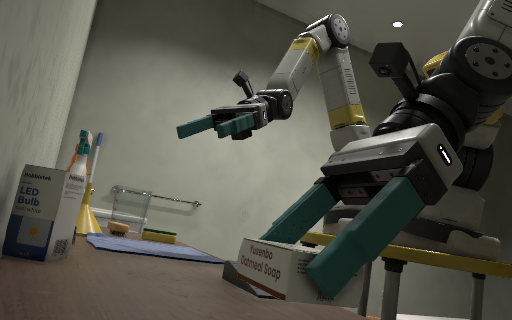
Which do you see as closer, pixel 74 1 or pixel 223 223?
pixel 74 1

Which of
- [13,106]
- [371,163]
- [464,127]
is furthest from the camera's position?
[13,106]

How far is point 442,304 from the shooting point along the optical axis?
12.890 feet

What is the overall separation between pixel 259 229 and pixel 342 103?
2.12 metres

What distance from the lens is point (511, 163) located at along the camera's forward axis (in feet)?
15.23

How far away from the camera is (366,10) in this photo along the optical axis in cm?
308.4

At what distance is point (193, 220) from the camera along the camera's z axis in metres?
2.83

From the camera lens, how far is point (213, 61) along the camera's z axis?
9.832 feet

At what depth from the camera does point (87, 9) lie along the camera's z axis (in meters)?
1.49

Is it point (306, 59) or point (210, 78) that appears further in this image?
point (210, 78)

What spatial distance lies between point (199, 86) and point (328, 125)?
3.990 ft

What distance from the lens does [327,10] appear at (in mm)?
3173

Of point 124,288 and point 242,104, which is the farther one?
point 242,104

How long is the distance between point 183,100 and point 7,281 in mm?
2582

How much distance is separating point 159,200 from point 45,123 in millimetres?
1915

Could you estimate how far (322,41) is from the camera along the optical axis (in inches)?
41.33

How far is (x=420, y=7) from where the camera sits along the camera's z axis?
293.2 centimetres

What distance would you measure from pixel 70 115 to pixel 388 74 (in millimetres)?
2556

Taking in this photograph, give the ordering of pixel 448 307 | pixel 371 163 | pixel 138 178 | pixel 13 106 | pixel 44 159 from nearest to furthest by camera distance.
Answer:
pixel 371 163 < pixel 13 106 < pixel 44 159 < pixel 138 178 < pixel 448 307

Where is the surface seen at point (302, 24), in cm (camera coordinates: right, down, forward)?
(40.8, -118.9, 340.6)

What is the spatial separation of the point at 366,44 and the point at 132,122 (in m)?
2.25

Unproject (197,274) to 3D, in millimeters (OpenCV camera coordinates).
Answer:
(-91, 179, 605)

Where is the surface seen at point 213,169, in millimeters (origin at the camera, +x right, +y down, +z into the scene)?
(-321, 72, 2930)
